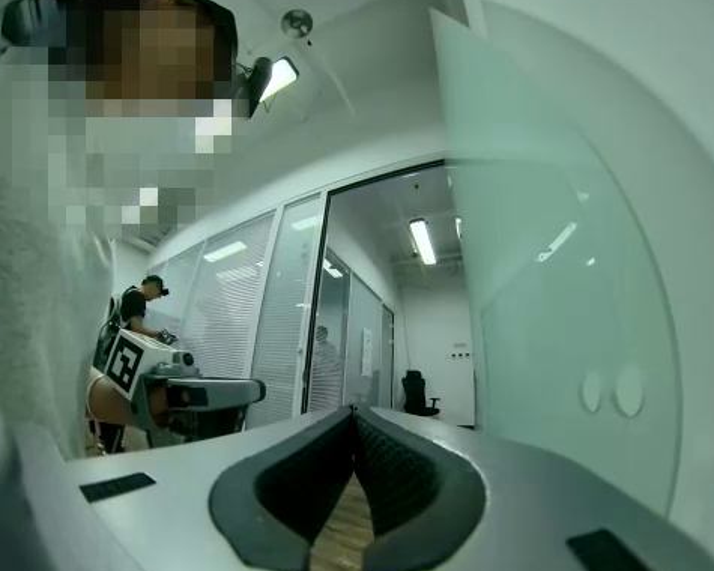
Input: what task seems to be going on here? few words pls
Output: handling or testing gripper devices
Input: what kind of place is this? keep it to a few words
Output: indoor office or lab space
Input: I want to know how far the spot at (465, 379) is from the black office chair at (417, 392). In centimetres, please. Answer in a sentence.
Output: The real-world distance between the spot at (465, 379) and the black office chair at (417, 392) is approximately 90 cm.
Input: In this image, is the black office chair at (417, 392) over 200 cm away from the camera? Reply YES or NO.
Output: YES
Input: Farther one, the spot at (208, 209) or the spot at (465, 379)? Answer in a sentence.
Output: Of the spot at (208, 209) and the spot at (465, 379), the one farther from the camera is the spot at (465, 379).
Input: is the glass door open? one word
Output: yes
